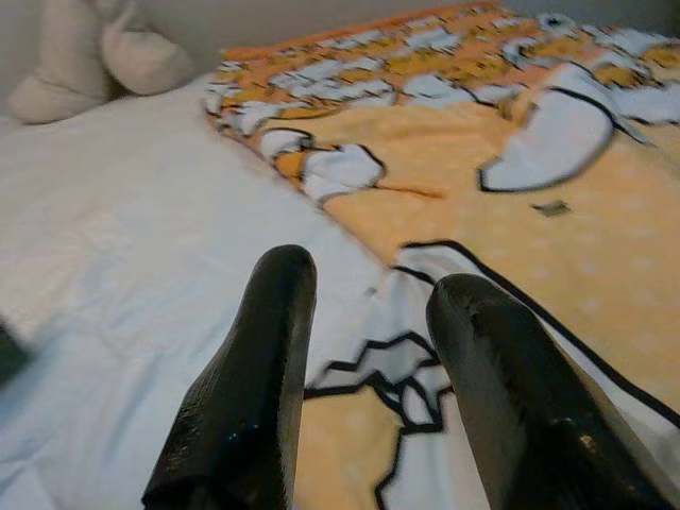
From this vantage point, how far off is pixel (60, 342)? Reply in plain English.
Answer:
Pixel (60, 342) lies at roughly 14.6 inches from the camera.
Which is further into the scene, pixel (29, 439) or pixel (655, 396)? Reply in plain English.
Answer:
Between pixel (29, 439) and pixel (655, 396), the more distant from the lens is pixel (29, 439).
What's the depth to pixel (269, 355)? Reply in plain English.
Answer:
Measured from the camera, pixel (269, 355) is 2.5 inches away.
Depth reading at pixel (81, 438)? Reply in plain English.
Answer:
The depth of pixel (81, 438) is 11.8 inches.
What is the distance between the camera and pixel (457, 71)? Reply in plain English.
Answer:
Pixel (457, 71) is at a depth of 29.9 inches.
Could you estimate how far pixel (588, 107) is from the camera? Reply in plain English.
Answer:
The z-distance from the camera to pixel (588, 107) is 14.2 inches.
